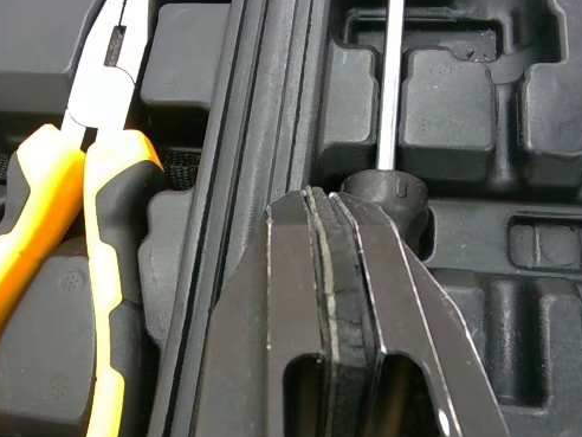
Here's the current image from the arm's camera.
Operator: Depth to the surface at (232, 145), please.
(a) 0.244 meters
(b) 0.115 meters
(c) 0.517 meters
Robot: (b) 0.115 meters
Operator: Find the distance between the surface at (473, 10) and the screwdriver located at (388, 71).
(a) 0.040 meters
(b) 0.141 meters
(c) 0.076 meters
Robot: (a) 0.040 meters
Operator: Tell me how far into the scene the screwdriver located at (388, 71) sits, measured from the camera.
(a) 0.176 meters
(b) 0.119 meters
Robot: (b) 0.119 meters
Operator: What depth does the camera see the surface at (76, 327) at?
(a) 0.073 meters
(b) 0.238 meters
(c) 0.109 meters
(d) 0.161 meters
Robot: (c) 0.109 meters
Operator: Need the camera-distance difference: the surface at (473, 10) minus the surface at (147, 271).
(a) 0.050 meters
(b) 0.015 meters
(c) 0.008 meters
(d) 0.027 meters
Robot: (d) 0.027 meters
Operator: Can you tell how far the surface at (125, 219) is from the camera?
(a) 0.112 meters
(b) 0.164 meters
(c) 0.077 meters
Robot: (a) 0.112 meters
